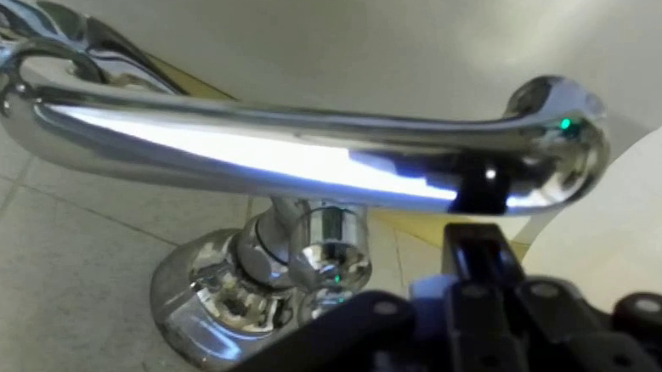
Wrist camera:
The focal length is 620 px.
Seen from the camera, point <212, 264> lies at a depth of 10.5 inches.
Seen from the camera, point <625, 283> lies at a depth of 18.3 inches.
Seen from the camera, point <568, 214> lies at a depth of 16.7 inches.
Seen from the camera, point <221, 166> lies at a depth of 6.4 inches.
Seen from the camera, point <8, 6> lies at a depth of 7.5 inches.
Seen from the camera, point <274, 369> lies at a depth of 4.0 inches.
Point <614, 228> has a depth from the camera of 16.9 inches.
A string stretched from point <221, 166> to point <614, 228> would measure 13.9 inches.
